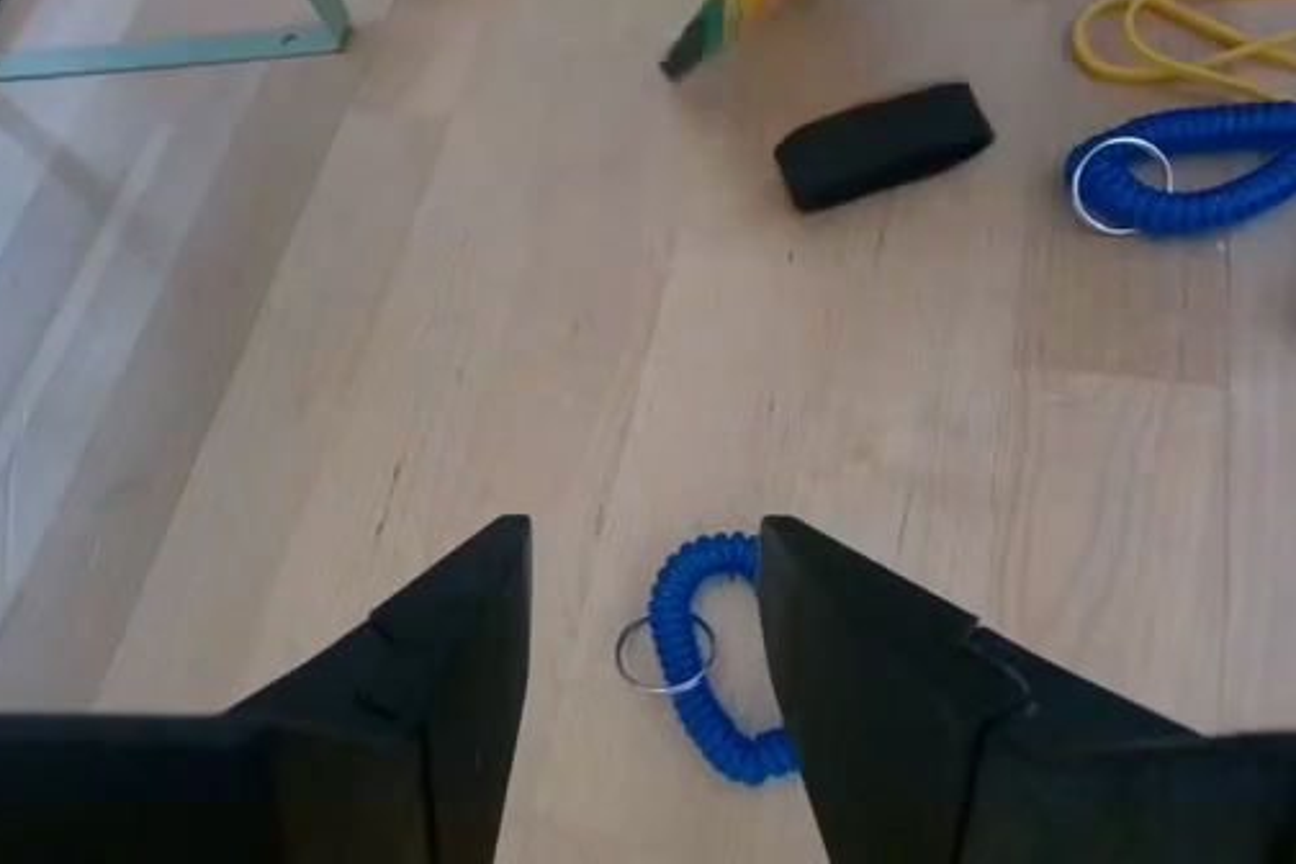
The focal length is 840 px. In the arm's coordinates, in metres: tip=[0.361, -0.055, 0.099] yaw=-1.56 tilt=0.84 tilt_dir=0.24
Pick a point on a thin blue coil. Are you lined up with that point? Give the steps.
Thin blue coil: pixel (749, 759)
Going straight down, the gripper lands at: (718, 677)
Offset right in the image ≈ 0.007 m
Offset up in the image ≈ -0.019 m
Image right, in the arm's axes = (cos(yaw), sin(yaw)) = (cos(-1.56), sin(-1.56)) = (0.011, -1.000)
Image up, in the arm's axes = (-sin(yaw), cos(yaw)) = (1.000, 0.011)
Move = offset right × image right + offset up × image up = 0.007 × (0.011, -1.000) + (-0.019) × (1.000, 0.011) = (-0.019, -0.007) m
Target = tip + move = (0.361, -0.055) + (-0.019, -0.007) = (0.342, -0.062) m
Distance to move = √((-0.019)² + (-0.007)²) = 0.02025 m
Lined up (within 0.02 m)? 0.02025 ≥ 0.02, so no
